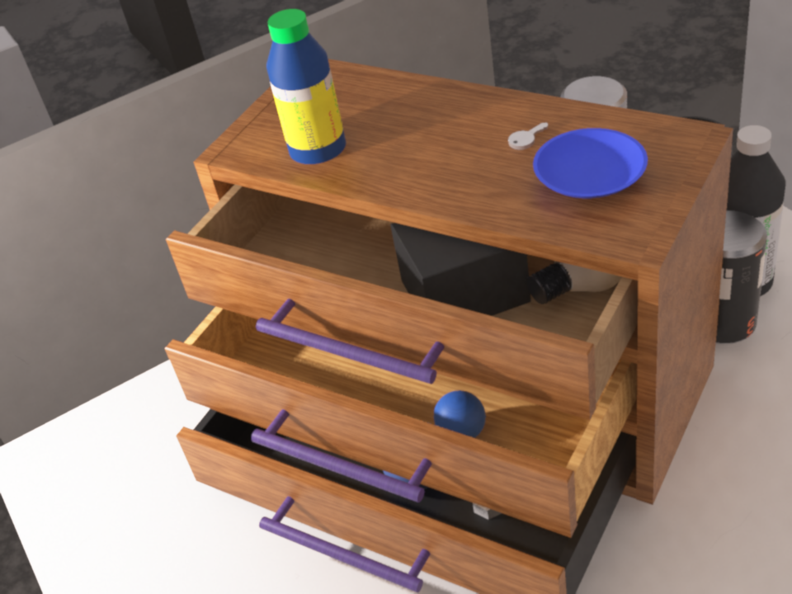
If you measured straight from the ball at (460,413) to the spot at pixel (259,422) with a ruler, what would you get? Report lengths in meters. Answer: Looks like 0.184 m.
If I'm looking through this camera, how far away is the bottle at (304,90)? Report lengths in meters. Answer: I'd say 0.850 m.
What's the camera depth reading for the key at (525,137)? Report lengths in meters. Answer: The camera is 0.876 m from the key at (525,137).
